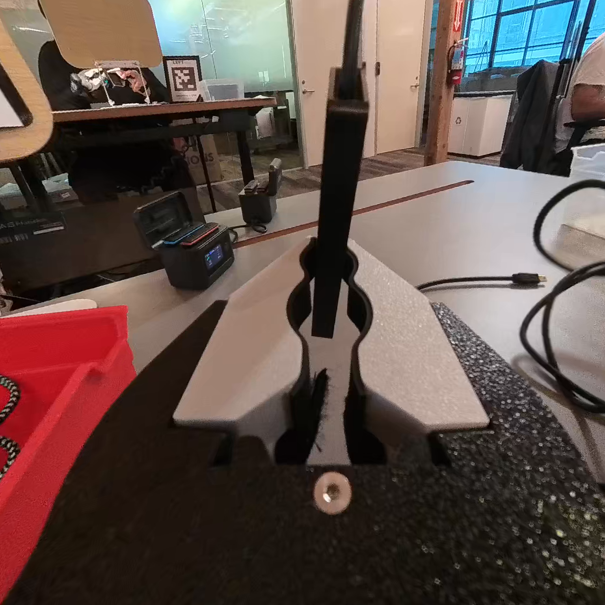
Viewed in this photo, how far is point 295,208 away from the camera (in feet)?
1.87

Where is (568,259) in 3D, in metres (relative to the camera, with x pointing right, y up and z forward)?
(0.308, 0.051, 0.336)

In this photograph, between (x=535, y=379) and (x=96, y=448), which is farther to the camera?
(x=535, y=379)

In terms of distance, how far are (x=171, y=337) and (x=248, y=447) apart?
0.26m

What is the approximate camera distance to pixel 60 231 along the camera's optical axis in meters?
0.45

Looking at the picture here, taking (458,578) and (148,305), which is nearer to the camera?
(458,578)

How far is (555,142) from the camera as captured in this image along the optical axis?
163.6cm

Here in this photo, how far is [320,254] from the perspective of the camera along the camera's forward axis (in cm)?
10.9

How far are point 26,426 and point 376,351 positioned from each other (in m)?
0.19

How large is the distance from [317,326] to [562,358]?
0.686ft

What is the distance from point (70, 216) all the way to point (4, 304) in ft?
0.47

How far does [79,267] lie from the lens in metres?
0.46

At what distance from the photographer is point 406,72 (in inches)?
164.14

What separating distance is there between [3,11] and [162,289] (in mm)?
3799

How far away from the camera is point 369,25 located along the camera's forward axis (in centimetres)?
361.1

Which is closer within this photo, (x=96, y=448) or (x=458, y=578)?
(x=458, y=578)

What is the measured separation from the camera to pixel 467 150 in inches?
155.48

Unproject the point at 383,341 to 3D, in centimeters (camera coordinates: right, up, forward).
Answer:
(2.1, -0.9, 8.1)

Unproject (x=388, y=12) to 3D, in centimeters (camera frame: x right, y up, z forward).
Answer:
(111.6, 373.3, 363.1)

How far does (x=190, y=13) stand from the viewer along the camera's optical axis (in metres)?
2.90

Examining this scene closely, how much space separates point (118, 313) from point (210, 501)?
11.8 centimetres

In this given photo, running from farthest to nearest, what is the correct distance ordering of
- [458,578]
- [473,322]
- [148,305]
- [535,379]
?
1. [148,305]
2. [473,322]
3. [535,379]
4. [458,578]

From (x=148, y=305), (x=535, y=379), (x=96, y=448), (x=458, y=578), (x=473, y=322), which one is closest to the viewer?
(x=458, y=578)
